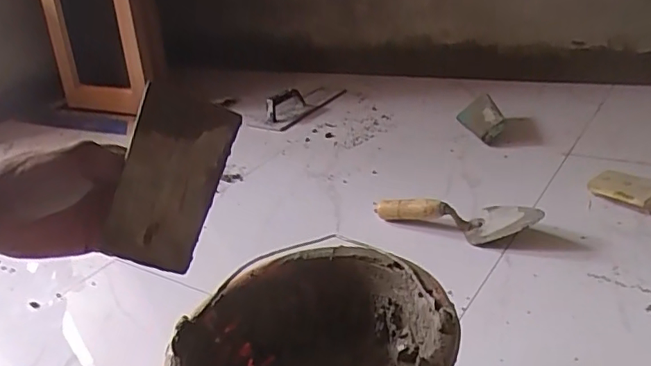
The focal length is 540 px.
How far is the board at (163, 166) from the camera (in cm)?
43.1
